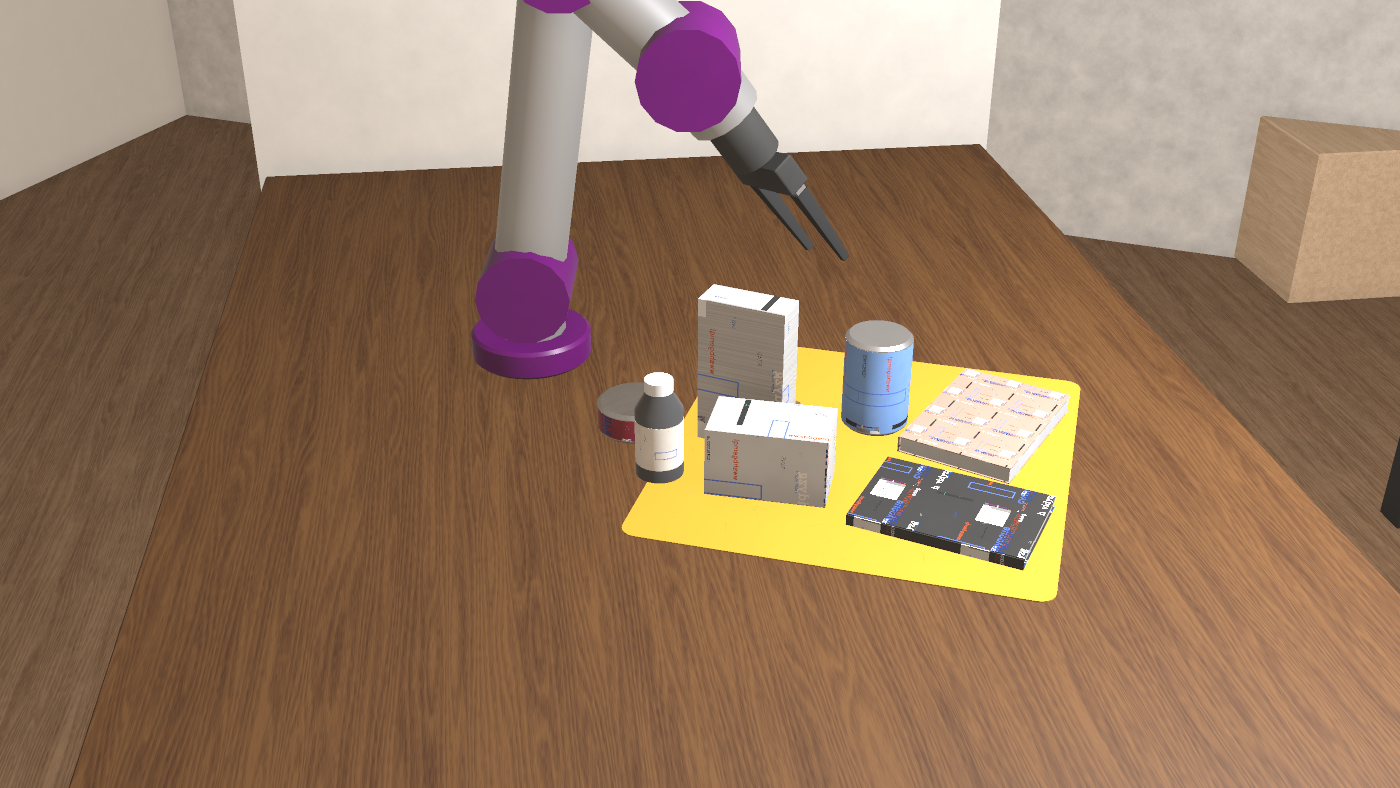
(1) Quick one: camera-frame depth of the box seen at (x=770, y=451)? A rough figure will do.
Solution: About 149 cm.
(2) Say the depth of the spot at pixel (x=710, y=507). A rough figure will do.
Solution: About 151 cm.
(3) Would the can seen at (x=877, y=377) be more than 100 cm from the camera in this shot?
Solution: Yes.
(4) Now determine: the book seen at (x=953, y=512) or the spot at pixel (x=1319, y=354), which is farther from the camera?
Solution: The spot at pixel (x=1319, y=354).
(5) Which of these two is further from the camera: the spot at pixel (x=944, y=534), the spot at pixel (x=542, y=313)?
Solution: The spot at pixel (x=542, y=313).
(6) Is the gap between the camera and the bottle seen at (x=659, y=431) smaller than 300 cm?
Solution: Yes.
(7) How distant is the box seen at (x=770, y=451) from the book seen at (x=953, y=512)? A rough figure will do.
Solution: About 19 cm.
